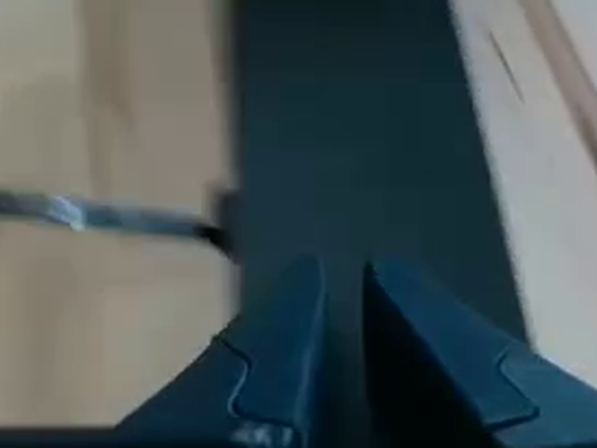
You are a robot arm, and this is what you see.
Input: how far the point at (337, 248) from the point at (180, 110)
(in mm)
Output: 74 mm
Input: distance camera the point at (318, 110)
(in mm)
Output: 187 mm
Input: Camera-to-point at (254, 156) range? (in mm)
Output: 192 mm
Input: Camera distance of the point at (68, 208)? (in mm)
Output: 214 mm
Input: Guess how far the point at (383, 278) is from the lens. (in mm)
Output: 95 mm
Input: What's the straight distance from the point at (68, 208) over to the point at (372, 79)? (in mm)
Output: 99 mm
Input: Looking at this photo, what's the depth of the point at (337, 248)? (in mm)
Output: 174 mm
Input: What is the distance between the camera and the point at (180, 110)? (in mm)
Output: 216 mm
